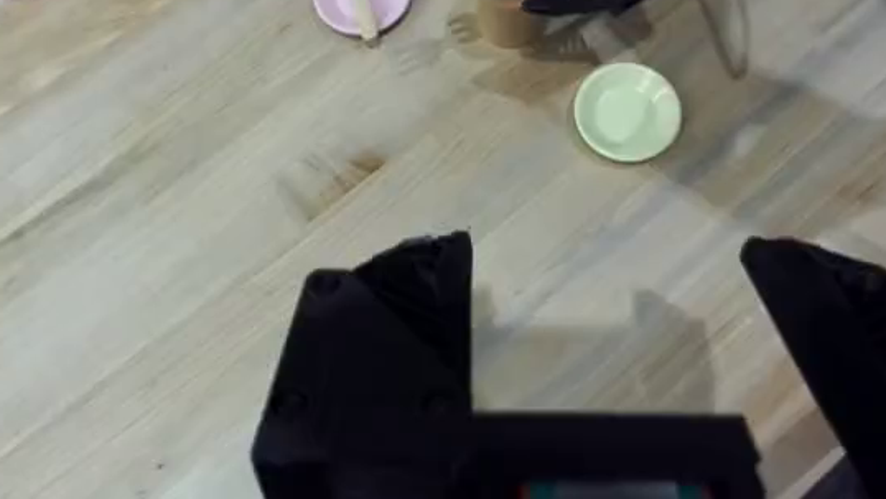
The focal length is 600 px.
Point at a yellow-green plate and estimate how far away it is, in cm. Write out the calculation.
Position in the image: (626, 104)
Edges: (573, 112), (680, 112)
Size in pixels = 680 - 573 = 107 px
Actual size ~ 8.0 cm
Depth = focal length * actual size / size in pixels = 600 * 8.0 / 107 = 44.9 cm
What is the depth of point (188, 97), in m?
0.47
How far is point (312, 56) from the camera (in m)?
0.48
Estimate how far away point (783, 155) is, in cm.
45.0
